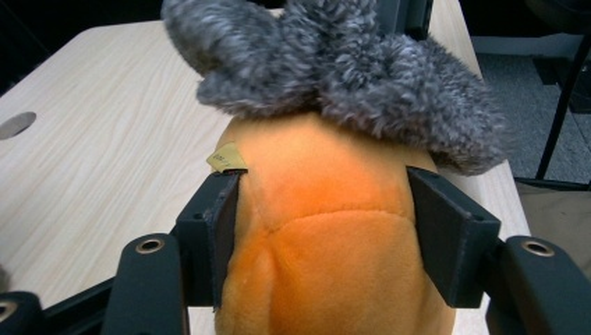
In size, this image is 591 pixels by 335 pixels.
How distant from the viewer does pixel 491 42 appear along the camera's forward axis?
1.217 m

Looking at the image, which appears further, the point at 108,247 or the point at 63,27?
the point at 63,27

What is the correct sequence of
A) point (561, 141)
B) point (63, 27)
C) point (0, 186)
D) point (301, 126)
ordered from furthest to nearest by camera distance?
point (63, 27)
point (561, 141)
point (0, 186)
point (301, 126)

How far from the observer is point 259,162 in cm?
8.8

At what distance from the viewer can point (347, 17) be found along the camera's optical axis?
89 millimetres

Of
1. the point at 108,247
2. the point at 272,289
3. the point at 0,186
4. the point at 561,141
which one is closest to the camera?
the point at 272,289

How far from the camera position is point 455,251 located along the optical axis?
71 millimetres

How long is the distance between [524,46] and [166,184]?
146.5 centimetres

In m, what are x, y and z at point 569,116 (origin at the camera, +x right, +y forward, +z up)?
(0.941, 1.032, 0.175)

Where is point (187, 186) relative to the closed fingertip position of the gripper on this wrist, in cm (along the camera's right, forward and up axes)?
(-10.0, 14.0, -0.8)

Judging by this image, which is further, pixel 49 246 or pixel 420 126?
pixel 49 246

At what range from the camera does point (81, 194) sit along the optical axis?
26.9cm

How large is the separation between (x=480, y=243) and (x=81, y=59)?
55.7cm

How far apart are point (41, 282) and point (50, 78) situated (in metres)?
0.339

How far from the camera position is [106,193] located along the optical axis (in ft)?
0.866

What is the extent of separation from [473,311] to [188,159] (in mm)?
238

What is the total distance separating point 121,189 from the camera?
26.4 centimetres

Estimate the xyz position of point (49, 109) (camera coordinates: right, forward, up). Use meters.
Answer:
(-0.306, 0.374, 0.072)

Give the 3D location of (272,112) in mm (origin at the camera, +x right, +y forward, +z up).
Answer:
(-8, 100, 18)

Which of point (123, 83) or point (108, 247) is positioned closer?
point (108, 247)

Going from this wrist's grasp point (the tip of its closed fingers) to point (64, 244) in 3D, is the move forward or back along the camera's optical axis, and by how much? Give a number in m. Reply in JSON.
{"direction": "forward", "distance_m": 0.123}

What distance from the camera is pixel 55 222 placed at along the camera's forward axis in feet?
0.829

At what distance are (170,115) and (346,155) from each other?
0.272 metres

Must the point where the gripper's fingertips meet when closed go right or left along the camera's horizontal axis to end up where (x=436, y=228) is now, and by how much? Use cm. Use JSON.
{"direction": "right", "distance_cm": 2.7}

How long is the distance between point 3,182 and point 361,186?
1.218 ft

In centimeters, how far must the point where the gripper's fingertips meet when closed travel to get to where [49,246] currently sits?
24.6

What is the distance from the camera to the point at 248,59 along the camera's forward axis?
0.092m
